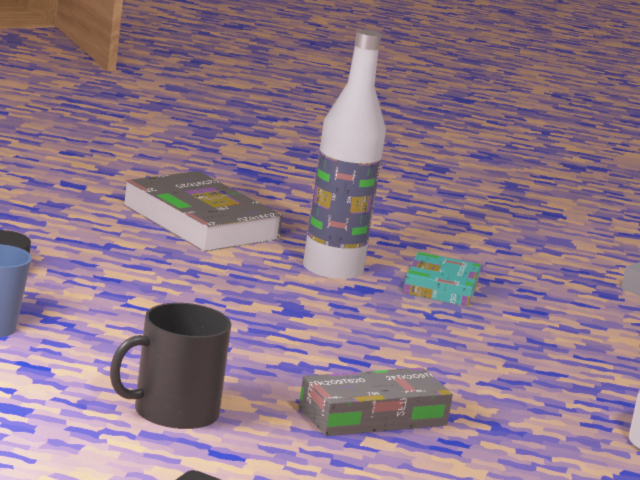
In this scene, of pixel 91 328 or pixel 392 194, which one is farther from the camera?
pixel 392 194

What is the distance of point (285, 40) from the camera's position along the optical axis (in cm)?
332.1

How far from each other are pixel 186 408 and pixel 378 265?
0.569m

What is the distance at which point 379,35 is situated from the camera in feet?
7.046

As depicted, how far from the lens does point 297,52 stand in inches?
127.93

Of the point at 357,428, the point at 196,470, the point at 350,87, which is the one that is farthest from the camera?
the point at 350,87

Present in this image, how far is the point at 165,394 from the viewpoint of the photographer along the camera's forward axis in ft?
5.791

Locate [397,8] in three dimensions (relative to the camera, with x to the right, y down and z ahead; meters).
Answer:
(0.159, -0.474, 3.709)

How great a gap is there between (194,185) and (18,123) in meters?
0.388

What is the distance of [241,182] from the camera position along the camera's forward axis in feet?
8.256

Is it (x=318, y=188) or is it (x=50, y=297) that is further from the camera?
(x=318, y=188)

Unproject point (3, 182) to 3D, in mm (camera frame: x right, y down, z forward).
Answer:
(-416, -75, 2379)

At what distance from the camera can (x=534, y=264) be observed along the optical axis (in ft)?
7.770

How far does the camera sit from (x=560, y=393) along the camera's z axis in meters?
1.987

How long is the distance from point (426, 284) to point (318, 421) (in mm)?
418

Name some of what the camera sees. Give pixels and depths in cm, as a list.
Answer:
- bottle (347,171): 217.3 cm

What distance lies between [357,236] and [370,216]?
3.0cm

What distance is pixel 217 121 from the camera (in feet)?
9.109
